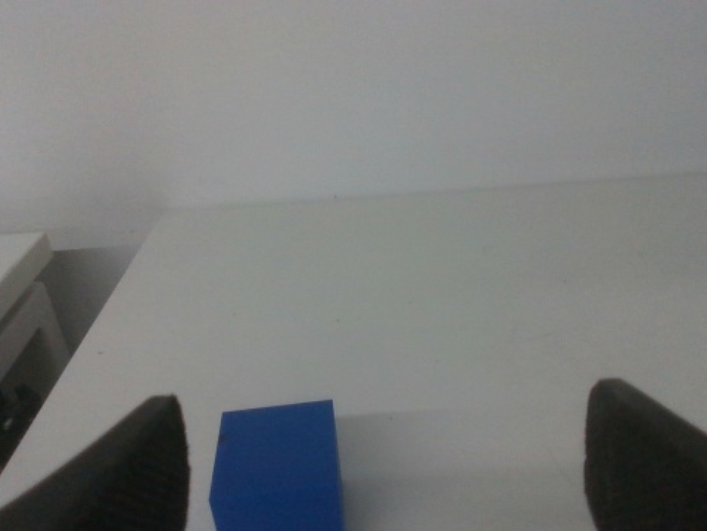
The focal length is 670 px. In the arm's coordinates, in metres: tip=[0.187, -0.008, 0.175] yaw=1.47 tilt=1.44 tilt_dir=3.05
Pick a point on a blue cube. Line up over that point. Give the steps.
Blue cube: at (279, 465)
Going straight down, the gripper lands: below the image
Gap right in the image: about -0.048 m
Gap up in the image: about 0.116 m
Image right, in the arm's axes = (cos(yaw), sin(yaw)) = (cos(1.47), sin(1.47)) = (0.101, 0.995)
Image up, in the arm's axes = (-sin(yaw), cos(yaw)) = (-0.995, 0.101)
Move = gap right * image right + gap up * image up = -0.048 * (0.101, 0.995) + 0.116 * (-0.995, 0.101) = (-0.120, -0.036) m
Target = tip + move = (0.187, -0.008) + (-0.120, -0.036) = (0.067, -0.044) m
Length of the move = sqrt((-0.120)^2 + (-0.036)^2) = 0.125 m
Lined up already (within 0.02 m)? 0.125 >= 0.02, so no
